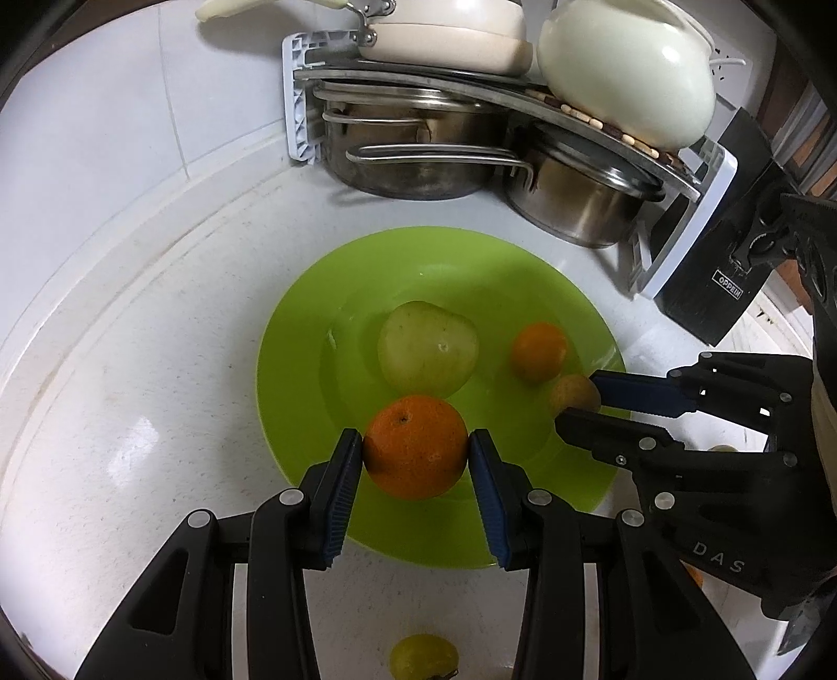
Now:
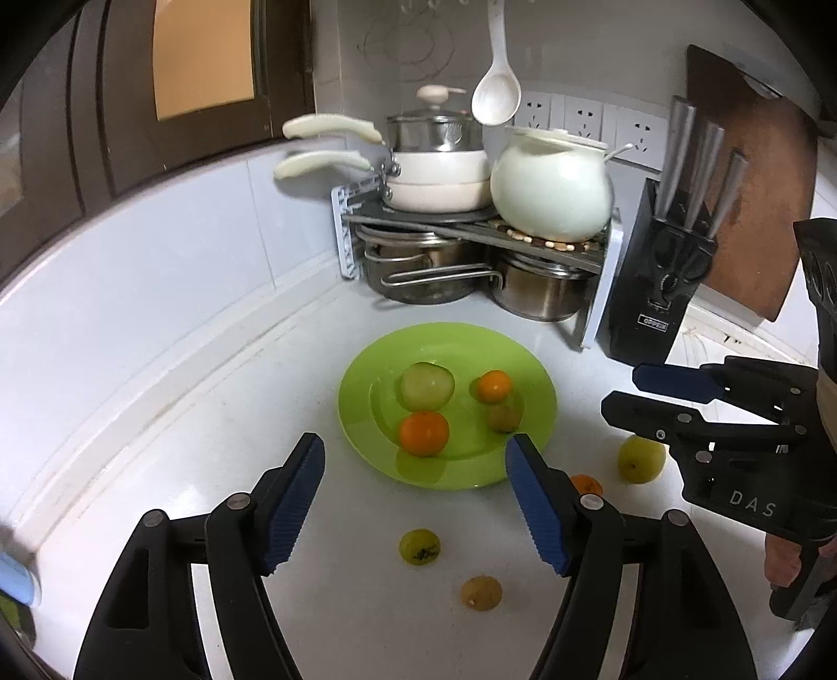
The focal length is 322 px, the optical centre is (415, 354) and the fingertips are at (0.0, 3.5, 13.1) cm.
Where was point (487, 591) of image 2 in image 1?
out of view
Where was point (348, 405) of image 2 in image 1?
[273, 372]
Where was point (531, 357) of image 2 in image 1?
[587, 302]
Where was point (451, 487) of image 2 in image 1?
[465, 564]
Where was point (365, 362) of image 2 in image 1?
[314, 288]
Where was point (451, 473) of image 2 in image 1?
[465, 525]
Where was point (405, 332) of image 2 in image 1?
[382, 239]
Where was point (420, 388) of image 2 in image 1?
[420, 355]
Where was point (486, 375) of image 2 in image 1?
[530, 331]
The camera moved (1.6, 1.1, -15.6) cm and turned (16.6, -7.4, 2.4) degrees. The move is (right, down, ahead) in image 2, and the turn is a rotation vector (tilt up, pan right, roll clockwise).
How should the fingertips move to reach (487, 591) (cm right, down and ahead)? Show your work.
Match in image 1: out of view, so can't triangulate
Depth by eye ≈ 16.8 cm
Right of the camera ≈ 4.8 cm
Down from the camera ≈ 15.9 cm
From the fingertips = (right, down, depth) - fingertips = (4.8, 15.9, 16.8) - (0.0, 3.5, 13.1) = (4.8, 12.4, 3.7) cm
Between the fingers? no
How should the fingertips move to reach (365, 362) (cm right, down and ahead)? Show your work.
Match in image 1: (314, 288)
Lens distortion: small
Without the rotation = (314, 288) rotated by (-16.6, 7.4, -2.4) degrees = (359, 386)
Parallax in y = 386 - 362 = 24 px
Pixels from centre = 386 - 354 = 32 px
Depth = (focal length · move down - pixels from centre · move ahead) / parallax = (322 · 1.1 - 32 · (-15.6)) / 24 = (354.2 - (-499.2)) / 24 = 853.4 / 24 = 35.6 cm
Right of the camera = (x - centre x) · depth / focal length = (365 - 415) · 35.6 / 322 = -5.5 cm
Down from the camera = (y - centre y) · depth / focal length = (362 - 354) · 35.6 / 322 = 0.9 cm
From the fingertips = (right, down, depth) - fingertips = (-5.5, 0.9, 35.6) - (0.0, 3.5, 13.1) = (-5.5, -2.6, 22.5) cm
Between the fingers? no
